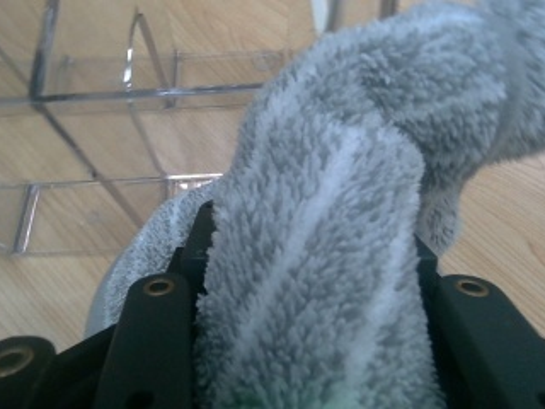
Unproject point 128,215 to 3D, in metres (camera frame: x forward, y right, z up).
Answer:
(0.205, -0.081, -0.006)

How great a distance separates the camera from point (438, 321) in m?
0.070

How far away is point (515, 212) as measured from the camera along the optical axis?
0.695 ft

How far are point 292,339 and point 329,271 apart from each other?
0.013 m

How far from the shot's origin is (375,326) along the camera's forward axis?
2.49 inches

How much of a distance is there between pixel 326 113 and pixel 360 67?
0.013 metres

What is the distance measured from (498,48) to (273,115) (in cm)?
4.9

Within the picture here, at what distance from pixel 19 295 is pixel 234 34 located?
216mm

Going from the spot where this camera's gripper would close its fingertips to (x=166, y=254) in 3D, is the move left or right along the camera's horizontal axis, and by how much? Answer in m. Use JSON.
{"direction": "left", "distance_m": 0.034}

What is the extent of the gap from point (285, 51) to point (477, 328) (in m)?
0.237

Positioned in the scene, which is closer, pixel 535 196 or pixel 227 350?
pixel 227 350

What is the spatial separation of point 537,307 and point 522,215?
5.1 cm

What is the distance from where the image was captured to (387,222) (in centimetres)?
7.0

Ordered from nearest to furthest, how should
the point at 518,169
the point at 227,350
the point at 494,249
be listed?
the point at 227,350
the point at 494,249
the point at 518,169

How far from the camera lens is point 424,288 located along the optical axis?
0.077 metres

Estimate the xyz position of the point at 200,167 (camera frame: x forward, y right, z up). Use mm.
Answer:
(219, -43, 22)

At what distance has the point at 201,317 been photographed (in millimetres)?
70

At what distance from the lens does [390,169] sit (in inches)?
2.87

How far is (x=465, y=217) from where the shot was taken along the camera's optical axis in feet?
0.688

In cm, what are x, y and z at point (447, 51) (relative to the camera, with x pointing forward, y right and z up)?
(7.7, 3.6, 3.1)

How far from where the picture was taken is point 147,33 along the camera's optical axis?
0.268m

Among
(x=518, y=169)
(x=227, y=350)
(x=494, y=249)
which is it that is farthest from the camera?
(x=518, y=169)

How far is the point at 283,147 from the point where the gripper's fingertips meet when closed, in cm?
4.3

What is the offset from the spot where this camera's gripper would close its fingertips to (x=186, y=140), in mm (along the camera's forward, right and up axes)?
(115, -58, 48)

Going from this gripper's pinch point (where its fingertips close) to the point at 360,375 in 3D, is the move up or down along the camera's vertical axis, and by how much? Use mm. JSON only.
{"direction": "down", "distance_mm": 19}

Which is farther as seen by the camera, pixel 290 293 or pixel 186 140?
pixel 186 140

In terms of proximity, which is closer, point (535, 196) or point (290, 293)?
point (290, 293)
